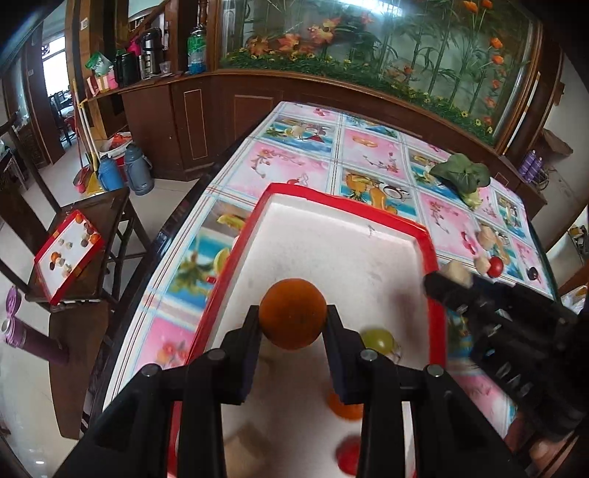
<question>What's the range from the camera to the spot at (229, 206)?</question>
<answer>24.5 cm</answer>
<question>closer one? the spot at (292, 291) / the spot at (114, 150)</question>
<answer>the spot at (292, 291)</answer>
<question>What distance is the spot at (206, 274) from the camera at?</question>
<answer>19.7 cm</answer>
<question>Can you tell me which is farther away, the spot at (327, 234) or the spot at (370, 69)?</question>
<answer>the spot at (370, 69)</answer>
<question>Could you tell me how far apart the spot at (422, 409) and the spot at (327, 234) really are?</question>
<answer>20.8 cm</answer>
